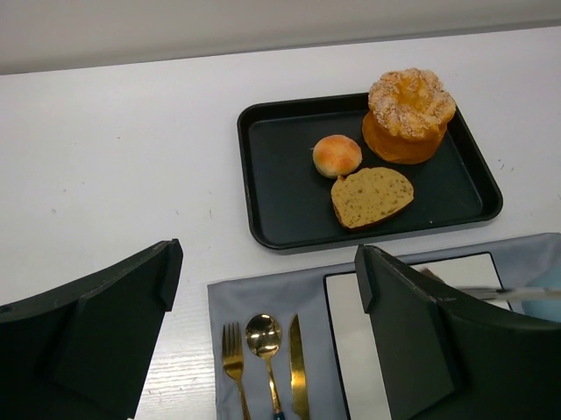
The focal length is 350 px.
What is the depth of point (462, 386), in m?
0.07
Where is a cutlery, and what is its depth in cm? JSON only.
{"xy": [232, 352], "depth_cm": 37.7}
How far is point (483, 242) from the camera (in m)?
0.45
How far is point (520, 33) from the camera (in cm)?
64.3
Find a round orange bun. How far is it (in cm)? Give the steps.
Pixel: (337, 155)
Edges: (314, 162), (360, 148)
Apparent size = sqrt((360 - 314)^2 + (162 - 148)^2) = 48 px
Real size ≈ 6.7 cm
Depth = focal length * real size / apparent size = 350 * 6.7 / 48 = 48.9 cm
